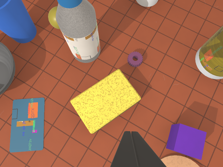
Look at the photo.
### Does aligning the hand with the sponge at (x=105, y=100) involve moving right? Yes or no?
No.

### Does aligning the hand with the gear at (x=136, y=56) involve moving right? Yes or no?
Yes.

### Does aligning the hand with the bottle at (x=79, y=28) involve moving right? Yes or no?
No.

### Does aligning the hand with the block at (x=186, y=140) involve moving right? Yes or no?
Yes.

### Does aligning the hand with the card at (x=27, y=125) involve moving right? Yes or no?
No.

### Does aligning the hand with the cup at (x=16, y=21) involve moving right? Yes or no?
No.

